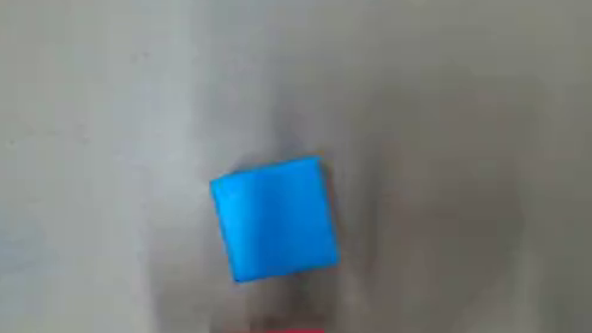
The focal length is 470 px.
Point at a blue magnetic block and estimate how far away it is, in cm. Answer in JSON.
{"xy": [274, 214], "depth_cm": 15.1}
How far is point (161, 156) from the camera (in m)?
0.179
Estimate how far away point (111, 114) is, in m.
0.176
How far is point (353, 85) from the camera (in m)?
0.176
